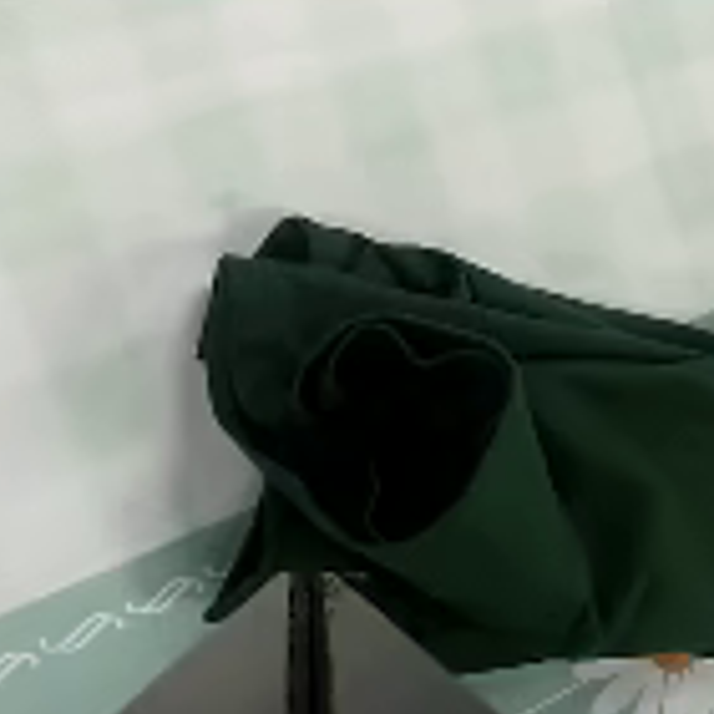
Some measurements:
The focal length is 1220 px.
Q1. Tell me the distance from the viewpoint to the point at [610, 174]. Use mm. Roughly is fine.
A1. 578mm

Q2. Which is farther away in this picture, the point at [508, 169] or the point at [260, 296]?
A2. the point at [508, 169]

Q3. How much is the distance from the point at [260, 296] to the point at [139, 544]? Use mm. Roughly is fine.
A3. 106mm

Q4. Tell me the distance from the viewpoint to the point at [230, 438]. Use mm. Roughly is fine.
A4. 481mm

Q5. Camera distance of the point at [281, 407]? Use mm. Roughly is fine.
A5. 437mm

